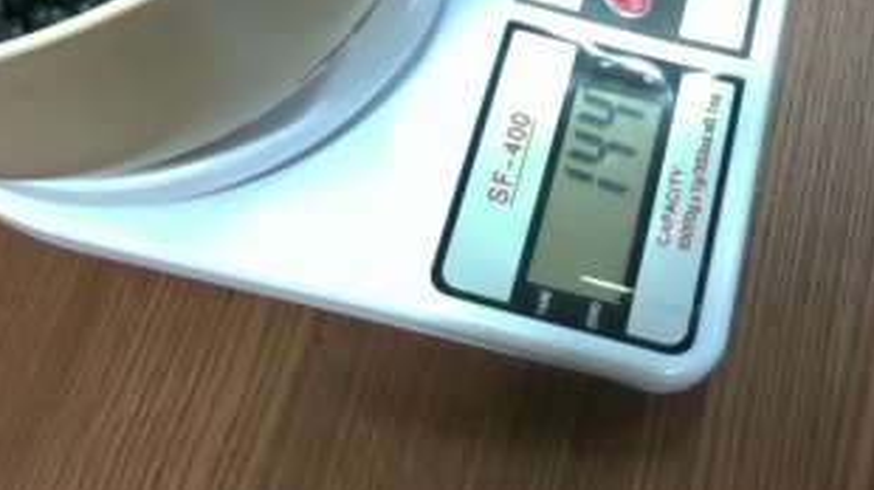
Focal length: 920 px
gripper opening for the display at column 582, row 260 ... 1.9 cm.
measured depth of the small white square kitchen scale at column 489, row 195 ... 19.8 cm.
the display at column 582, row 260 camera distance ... 19.4 cm.
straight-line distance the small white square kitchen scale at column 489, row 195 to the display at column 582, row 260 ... 2.5 cm.
